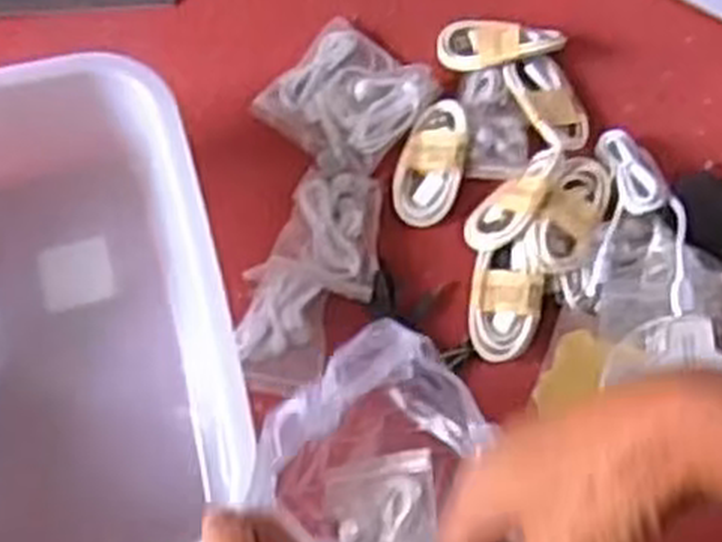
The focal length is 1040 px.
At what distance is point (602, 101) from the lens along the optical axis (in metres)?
0.67

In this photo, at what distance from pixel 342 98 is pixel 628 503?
39.0 cm

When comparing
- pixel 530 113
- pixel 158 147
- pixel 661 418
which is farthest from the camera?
pixel 530 113

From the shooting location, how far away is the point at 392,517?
0.54 metres

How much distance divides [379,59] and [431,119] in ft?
0.19

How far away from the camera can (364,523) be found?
54.5cm

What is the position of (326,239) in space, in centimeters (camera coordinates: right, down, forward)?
(-2.0, -1.8, 60.4)

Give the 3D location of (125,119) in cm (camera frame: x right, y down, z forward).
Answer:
(-13.3, -8.5, 59.1)

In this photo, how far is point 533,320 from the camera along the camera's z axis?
1.942ft

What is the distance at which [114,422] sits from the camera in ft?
1.91

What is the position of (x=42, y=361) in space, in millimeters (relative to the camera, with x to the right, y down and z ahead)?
(-180, 51, 595)

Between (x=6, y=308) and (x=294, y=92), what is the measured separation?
215mm

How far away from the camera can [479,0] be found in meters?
0.69

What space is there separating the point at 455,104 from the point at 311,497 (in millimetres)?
255

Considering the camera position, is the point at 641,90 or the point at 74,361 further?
the point at 641,90

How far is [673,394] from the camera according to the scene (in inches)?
12.07

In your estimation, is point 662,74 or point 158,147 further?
point 662,74

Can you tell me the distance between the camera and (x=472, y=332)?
591 mm

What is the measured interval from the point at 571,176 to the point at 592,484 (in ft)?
1.13

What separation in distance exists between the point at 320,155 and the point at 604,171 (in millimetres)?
174

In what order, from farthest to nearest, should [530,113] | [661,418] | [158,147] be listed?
[530,113] → [158,147] → [661,418]

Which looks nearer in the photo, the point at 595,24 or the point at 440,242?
the point at 440,242

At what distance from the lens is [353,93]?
64.4cm
